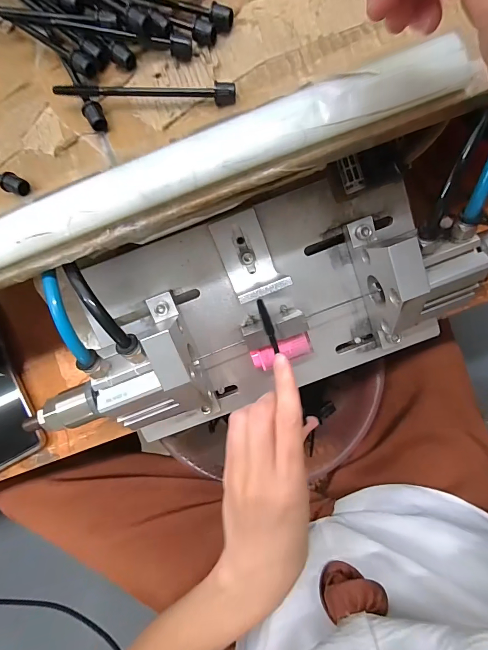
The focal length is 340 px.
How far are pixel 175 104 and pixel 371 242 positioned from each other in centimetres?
16.7

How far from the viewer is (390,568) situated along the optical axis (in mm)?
310

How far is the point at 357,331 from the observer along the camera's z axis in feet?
0.957

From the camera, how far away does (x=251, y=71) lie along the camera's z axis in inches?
7.45

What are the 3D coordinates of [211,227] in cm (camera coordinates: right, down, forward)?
(-2.5, -7.5, 26.1)

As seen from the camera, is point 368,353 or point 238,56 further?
point 368,353

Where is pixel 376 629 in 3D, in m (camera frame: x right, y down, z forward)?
(0.093, 0.212, 0.235)

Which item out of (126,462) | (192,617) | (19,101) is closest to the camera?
(19,101)

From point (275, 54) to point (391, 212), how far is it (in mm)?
146

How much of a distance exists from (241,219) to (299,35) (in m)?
0.113

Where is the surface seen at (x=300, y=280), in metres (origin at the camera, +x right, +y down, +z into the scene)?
(0.047, -0.037, 0.281)

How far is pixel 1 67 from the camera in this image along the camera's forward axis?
0.664ft

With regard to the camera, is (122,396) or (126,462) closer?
(122,396)

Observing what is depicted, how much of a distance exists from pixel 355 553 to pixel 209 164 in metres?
0.363

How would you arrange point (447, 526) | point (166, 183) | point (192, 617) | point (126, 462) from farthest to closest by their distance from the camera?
point (126, 462) → point (447, 526) → point (192, 617) → point (166, 183)

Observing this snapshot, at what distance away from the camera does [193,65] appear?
0.194 metres

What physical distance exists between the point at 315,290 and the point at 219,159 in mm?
143

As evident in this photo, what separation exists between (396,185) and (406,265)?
9.2cm

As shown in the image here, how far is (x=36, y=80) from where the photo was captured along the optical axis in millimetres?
200

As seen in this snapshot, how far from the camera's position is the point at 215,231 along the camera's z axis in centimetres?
26.2

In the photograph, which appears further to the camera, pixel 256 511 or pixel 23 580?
pixel 23 580

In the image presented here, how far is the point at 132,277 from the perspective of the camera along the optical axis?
27.3 cm

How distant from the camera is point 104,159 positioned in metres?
0.195
